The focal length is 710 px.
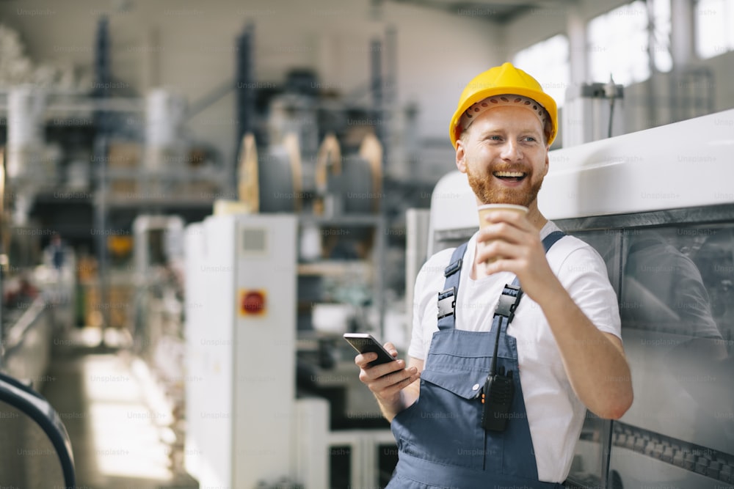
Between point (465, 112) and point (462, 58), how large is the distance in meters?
15.9

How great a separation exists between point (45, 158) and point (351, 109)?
553 cm

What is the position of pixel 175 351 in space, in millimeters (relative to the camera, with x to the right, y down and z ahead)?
(-1712, 956, 6324)

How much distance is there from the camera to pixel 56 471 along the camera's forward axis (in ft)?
7.16

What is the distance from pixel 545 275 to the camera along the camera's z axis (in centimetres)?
120

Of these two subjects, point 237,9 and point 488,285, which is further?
point 237,9

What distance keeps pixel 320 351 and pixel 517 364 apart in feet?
9.89

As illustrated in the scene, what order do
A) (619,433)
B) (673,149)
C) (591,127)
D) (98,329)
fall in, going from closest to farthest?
(673,149) → (619,433) → (591,127) → (98,329)

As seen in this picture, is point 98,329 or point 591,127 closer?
point 591,127

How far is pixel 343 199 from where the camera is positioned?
220 inches

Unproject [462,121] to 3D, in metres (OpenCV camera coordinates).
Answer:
(0.22, -0.28, 1.62)

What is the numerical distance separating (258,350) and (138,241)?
689 cm

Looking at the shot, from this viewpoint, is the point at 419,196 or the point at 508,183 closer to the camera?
the point at 508,183

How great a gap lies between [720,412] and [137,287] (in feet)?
27.9

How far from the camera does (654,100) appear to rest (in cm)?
1034

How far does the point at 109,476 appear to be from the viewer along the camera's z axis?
483 cm

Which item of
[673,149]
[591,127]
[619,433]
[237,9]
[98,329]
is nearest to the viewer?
[673,149]

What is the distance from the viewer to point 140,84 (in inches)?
602

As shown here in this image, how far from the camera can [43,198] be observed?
12828 mm

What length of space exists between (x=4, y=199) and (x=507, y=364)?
3.10 metres

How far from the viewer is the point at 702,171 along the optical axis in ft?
4.35

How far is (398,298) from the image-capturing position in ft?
31.2

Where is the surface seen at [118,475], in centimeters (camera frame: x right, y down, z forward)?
(-171, 159, 487)
